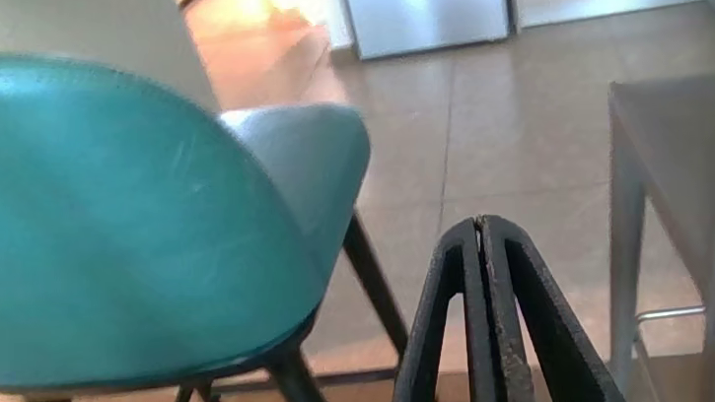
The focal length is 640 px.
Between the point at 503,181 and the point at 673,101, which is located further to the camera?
the point at 503,181

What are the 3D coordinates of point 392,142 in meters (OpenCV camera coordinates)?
(0.115, -0.185, 2.057)

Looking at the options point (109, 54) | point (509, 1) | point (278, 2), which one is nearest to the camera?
point (109, 54)

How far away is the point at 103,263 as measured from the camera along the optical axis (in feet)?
1.500

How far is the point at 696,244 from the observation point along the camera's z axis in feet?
1.578

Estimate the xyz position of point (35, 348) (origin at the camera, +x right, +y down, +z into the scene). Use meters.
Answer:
(-0.256, 0.119, 0.527)

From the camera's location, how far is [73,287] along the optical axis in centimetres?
47.4

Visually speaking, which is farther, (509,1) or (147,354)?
(509,1)

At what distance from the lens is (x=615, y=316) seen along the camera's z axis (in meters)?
0.937

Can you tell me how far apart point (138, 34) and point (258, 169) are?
3.182 ft

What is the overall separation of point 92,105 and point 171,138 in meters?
0.048

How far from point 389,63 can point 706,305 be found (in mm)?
2287

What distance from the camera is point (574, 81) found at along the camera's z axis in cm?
210.1

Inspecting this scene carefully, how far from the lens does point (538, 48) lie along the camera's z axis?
2392mm

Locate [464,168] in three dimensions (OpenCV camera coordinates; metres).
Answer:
(0.310, -0.090, 1.806)

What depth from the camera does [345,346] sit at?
4.321 ft

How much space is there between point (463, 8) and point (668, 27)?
77.0 centimetres

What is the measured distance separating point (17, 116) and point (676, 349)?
1.092m

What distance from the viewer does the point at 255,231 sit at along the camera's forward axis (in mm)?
487

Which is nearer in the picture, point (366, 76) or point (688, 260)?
point (688, 260)

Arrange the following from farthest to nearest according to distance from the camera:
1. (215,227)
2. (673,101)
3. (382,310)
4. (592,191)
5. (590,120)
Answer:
(590,120)
(592,191)
(382,310)
(673,101)
(215,227)

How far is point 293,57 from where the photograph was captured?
9.668 ft

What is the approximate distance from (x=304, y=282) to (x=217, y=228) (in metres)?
0.114
